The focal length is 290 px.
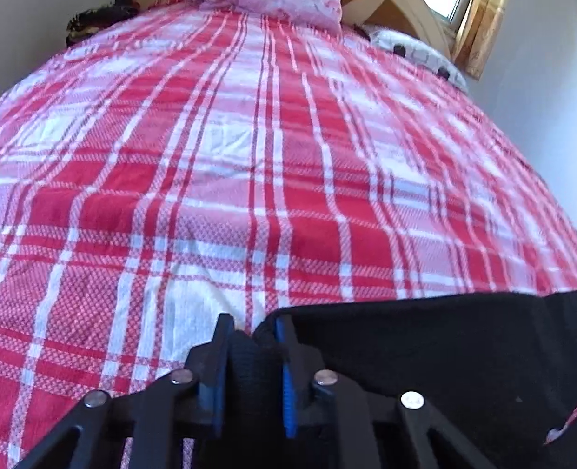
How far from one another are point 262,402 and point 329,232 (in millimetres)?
113

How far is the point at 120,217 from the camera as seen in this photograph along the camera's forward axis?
13.8 centimetres

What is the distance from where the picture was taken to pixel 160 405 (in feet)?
0.190

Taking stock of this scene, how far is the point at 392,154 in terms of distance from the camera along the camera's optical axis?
0.899 ft

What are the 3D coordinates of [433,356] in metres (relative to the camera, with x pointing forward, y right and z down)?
(0.150, 0.094, 0.074)

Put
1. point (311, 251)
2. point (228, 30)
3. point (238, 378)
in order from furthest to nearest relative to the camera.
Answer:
point (228, 30)
point (311, 251)
point (238, 378)

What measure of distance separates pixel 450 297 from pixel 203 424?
171mm

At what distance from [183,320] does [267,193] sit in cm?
10.0

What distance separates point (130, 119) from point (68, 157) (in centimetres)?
6.6

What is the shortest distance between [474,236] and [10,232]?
37.3 cm

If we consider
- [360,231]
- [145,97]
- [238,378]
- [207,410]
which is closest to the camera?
[207,410]

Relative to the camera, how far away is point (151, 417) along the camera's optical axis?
0.173 feet

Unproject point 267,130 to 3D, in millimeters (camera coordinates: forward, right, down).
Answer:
(235, -17, -90)

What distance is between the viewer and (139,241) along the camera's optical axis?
0.135m

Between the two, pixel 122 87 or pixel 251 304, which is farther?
pixel 122 87

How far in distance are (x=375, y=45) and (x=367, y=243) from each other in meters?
1.205

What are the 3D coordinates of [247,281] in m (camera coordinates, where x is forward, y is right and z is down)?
(0.143, -0.021, 0.024)

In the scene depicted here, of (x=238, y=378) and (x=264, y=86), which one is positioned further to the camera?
(x=264, y=86)

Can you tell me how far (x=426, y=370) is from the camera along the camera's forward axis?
144 millimetres

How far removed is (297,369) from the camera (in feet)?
0.277

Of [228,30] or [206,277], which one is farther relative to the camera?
[228,30]

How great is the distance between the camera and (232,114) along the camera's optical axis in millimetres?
241

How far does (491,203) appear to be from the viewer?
0.314 meters
